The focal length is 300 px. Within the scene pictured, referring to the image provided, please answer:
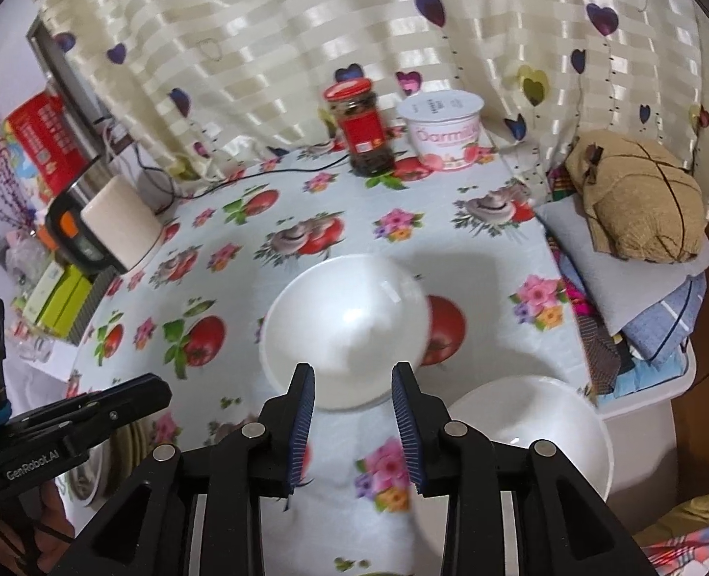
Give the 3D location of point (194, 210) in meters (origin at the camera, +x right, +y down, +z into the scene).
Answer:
(-0.338, -0.167, 0.560)

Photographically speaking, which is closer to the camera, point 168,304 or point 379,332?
point 379,332

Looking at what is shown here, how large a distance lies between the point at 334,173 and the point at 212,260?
0.230 meters

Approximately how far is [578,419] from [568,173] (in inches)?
21.87

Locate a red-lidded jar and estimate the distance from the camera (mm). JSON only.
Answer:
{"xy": [363, 127], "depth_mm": 349}

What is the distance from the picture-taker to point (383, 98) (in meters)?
0.423

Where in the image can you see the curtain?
[351, 24]

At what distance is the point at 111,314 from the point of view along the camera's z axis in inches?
17.31

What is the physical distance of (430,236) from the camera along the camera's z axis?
1.008 feet

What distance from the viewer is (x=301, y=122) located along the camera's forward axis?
0.487 meters

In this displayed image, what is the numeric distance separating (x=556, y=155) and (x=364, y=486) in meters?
0.610

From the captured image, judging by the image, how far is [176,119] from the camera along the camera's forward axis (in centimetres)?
46.4

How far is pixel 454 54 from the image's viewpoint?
1.154 ft

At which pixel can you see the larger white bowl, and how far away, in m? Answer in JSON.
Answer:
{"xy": [346, 333], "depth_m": 0.220}

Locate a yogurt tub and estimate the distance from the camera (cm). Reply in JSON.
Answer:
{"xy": [444, 132], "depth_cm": 32.0}

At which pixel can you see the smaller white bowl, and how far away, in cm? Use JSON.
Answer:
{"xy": [542, 431], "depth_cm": 12.9}

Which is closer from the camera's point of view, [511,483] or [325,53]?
[511,483]

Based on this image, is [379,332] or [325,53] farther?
[325,53]

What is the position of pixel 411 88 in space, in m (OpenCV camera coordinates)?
(0.098, -0.340, 0.427)

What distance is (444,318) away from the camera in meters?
0.246

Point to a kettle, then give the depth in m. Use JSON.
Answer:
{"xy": [106, 225], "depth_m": 0.407}

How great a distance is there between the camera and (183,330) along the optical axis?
0.340m

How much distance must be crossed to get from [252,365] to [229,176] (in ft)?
1.589
